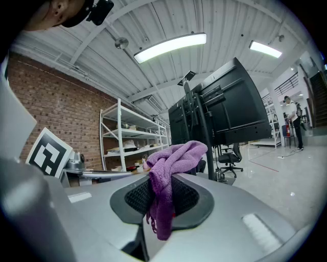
Input: How far apart, point to point, are the spot at (x=212, y=100) and the spot at (x=132, y=120)?
(A) 1.99 m (B) 3.78 m
Output: (A)
Input: When you look at this photo, can you tell me which of the two, the spot at (x=103, y=97) or the spot at (x=140, y=137), is positioned farther away from the camera that took it?
(A) the spot at (x=103, y=97) (B) the spot at (x=140, y=137)
Output: (B)
Input: Estimate the distance from the camera to the spot at (x=190, y=79).
(A) 0.81 m (B) 0.42 m
Output: (A)
Input: Compute the depth of the spot at (x=132, y=120) in camera coordinates.
(A) 4.26 m (B) 2.09 m
Output: (B)
Input: Please report the distance between the lens and the spot at (x=118, y=161).
(A) 0.78 m (B) 1.68 m (C) 0.36 m (D) 3.63 m
Output: (B)
Input: Which of the spot at (x=196, y=73) and the spot at (x=212, y=100) is at the greater distance from the camera?
(A) the spot at (x=196, y=73) (B) the spot at (x=212, y=100)
Output: (A)
Input: Length of the straight line joining the spot at (x=103, y=97) and the spot at (x=196, y=73)?
(A) 0.88 m (B) 0.51 m (C) 2.67 m (D) 1.53 m
Output: (C)
Input: need distance the spot at (x=190, y=79) to the spot at (x=118, y=161)
(A) 1.09 m (B) 0.54 m (C) 2.18 m (D) 0.27 m
Output: (C)
